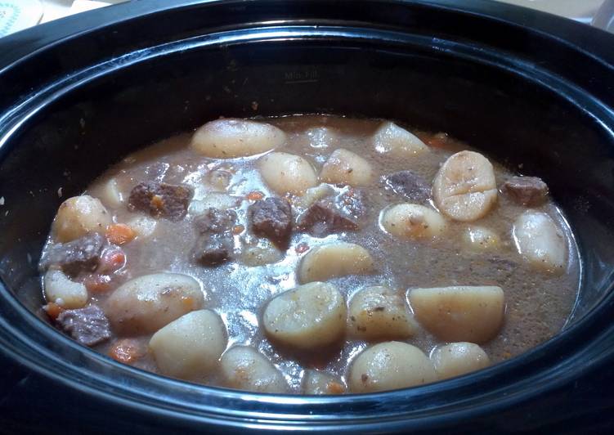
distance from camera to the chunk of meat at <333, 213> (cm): 51
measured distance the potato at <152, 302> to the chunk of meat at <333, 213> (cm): 12
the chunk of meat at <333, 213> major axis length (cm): 4
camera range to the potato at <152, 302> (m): 0.46
